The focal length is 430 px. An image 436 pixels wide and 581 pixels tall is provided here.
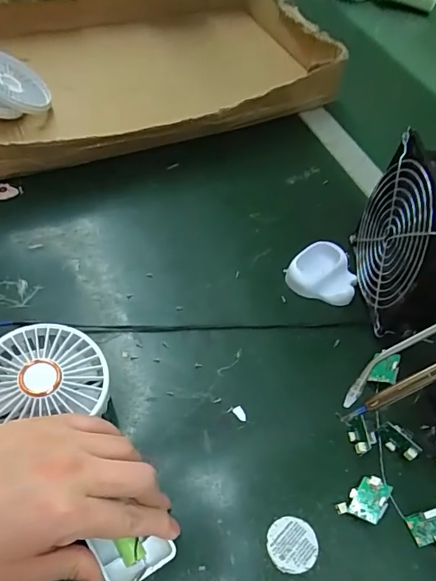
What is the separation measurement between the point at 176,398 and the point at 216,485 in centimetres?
7.4

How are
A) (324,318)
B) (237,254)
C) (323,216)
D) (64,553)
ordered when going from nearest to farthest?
1. (64,553)
2. (324,318)
3. (237,254)
4. (323,216)

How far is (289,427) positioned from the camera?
1.047 ft

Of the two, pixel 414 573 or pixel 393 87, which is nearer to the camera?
pixel 414 573

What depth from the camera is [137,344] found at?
0.353 m

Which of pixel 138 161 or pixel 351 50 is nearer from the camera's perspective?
pixel 138 161

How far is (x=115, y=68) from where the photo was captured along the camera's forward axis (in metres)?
0.607

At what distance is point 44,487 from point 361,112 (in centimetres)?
88.2

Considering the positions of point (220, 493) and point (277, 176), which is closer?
point (220, 493)

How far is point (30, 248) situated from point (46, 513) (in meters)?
0.271

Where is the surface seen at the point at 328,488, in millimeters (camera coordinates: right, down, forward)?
(78, 140, 288)

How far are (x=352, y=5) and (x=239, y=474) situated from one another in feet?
2.775

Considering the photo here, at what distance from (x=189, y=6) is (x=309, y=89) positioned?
289 mm

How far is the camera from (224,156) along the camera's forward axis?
52.6cm

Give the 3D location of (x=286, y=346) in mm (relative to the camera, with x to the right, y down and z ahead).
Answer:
(58, 50, 369)

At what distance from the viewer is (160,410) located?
0.318m

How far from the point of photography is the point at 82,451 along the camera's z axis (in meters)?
0.233

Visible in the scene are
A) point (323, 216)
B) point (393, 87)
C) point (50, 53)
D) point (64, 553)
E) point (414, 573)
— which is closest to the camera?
point (64, 553)

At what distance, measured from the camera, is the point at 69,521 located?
8.01 inches

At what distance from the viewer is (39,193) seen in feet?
1.536

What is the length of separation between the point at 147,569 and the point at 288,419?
0.148 metres

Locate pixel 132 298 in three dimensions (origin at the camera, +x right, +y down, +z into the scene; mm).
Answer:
(-76, 10, 384)

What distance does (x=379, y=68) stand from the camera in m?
0.808
